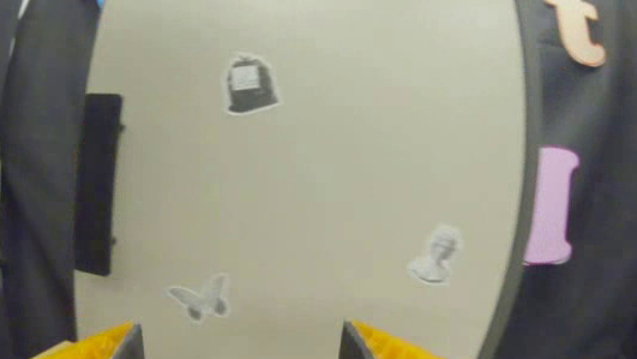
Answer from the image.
the black handle near <97, 183> camera range: 241 millimetres
greater camera distance (the cabinet door near <311, 161>, the spot at <43, 335>): the spot at <43, 335>
the spot at <214, 270> range from camera: 250 millimetres
the spot at <23, 301> range from camera: 523 millimetres
the spot at <492, 256> z distance from camera: 255 millimetres
